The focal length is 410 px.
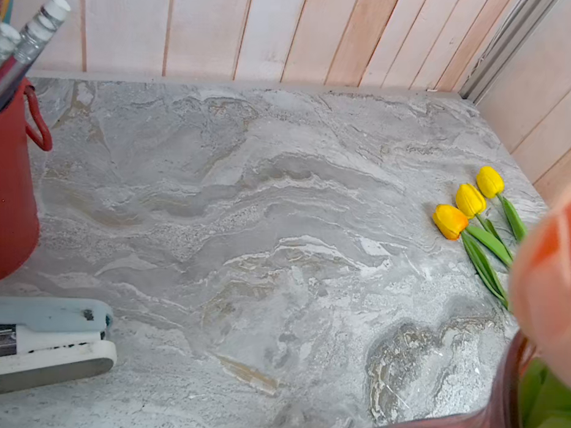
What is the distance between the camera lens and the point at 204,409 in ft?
0.93

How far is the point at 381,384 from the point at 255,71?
0.36 m

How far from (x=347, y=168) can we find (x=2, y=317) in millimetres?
325

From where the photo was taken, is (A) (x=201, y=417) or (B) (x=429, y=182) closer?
(A) (x=201, y=417)

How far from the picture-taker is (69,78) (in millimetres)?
418

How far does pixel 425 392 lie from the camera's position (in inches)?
13.24

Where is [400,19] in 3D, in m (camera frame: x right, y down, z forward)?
(0.155, -0.239, 0.555)

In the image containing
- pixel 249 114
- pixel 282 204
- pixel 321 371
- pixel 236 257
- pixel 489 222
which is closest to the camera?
pixel 321 371

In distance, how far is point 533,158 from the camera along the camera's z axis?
68.3 centimetres

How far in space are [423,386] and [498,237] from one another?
0.25m

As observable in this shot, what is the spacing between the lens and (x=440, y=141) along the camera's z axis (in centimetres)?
59.2

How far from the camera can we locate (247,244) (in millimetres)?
374

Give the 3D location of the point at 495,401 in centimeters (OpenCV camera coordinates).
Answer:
(5.6, 4.7, 9.6)

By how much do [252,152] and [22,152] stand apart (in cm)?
20.5

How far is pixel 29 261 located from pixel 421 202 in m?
0.38

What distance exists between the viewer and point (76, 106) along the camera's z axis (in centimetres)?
40.5

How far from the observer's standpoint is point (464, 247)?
1.552 ft

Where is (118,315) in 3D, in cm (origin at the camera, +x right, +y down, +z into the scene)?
(-10.6, 6.6, 30.9)

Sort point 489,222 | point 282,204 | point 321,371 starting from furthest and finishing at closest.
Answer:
point 489,222 → point 282,204 → point 321,371

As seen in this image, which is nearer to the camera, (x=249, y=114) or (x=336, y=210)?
(x=336, y=210)

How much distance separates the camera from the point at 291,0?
1.552 feet

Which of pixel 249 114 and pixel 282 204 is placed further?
pixel 249 114

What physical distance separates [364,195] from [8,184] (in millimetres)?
304
